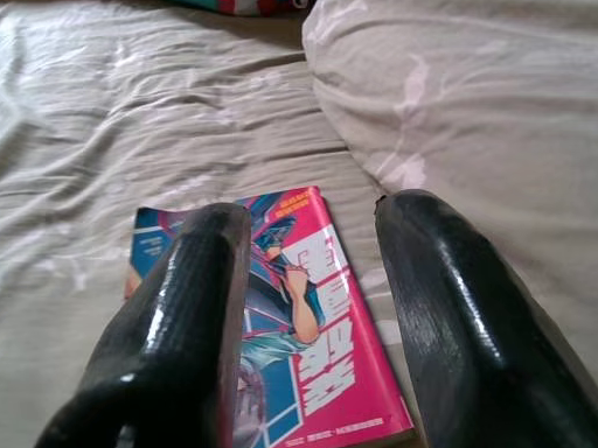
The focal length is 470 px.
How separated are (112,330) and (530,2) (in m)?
0.39

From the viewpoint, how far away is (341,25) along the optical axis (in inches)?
17.03

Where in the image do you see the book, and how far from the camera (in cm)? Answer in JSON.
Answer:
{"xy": [294, 333], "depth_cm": 26.7}

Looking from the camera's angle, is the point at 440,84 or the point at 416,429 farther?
the point at 440,84

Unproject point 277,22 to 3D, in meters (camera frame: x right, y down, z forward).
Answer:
(-0.032, -0.288, 0.648)

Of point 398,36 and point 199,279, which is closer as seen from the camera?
point 199,279

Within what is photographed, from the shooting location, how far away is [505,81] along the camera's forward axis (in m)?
0.29

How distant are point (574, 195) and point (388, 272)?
0.15m

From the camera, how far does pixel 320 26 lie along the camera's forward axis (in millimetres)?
470

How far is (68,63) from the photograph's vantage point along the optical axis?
0.62 m

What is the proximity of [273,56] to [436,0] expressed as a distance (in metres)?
0.25

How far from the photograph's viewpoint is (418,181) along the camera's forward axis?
28.9 centimetres

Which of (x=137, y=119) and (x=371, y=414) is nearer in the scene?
(x=371, y=414)

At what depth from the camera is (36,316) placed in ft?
1.01

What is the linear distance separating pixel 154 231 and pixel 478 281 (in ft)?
1.01

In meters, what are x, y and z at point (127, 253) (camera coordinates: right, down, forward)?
(-0.128, 0.022, 0.349)

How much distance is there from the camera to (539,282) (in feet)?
0.69

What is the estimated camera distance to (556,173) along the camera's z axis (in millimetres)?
229
